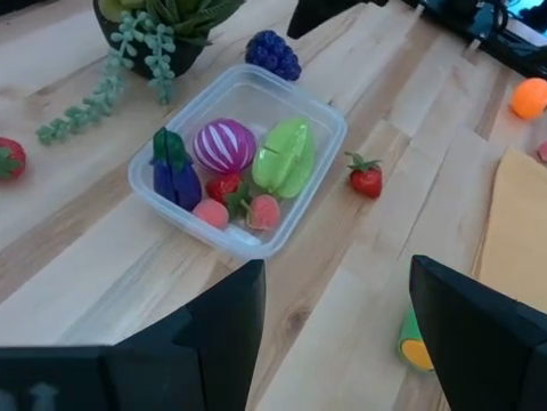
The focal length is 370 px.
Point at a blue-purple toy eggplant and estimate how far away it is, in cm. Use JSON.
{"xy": [178, 186], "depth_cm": 26.3}
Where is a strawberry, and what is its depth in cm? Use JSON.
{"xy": [365, 177], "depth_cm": 35.2}
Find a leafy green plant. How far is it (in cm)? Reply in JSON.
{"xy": [198, 21], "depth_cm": 31.4}
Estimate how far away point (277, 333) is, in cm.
27.6
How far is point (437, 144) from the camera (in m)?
0.446
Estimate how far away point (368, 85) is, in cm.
46.9
